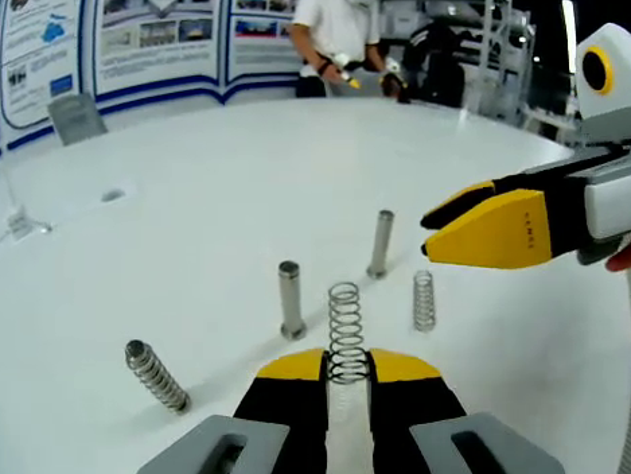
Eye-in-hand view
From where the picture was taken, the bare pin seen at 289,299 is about 162 millimetres away.
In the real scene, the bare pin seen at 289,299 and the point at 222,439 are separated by 106 millimetres, point to point.
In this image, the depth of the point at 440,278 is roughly 233 millimetres.
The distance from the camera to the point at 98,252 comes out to 240 millimetres.
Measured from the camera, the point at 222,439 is 57 millimetres away.
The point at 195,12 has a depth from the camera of 1440 millimetres.
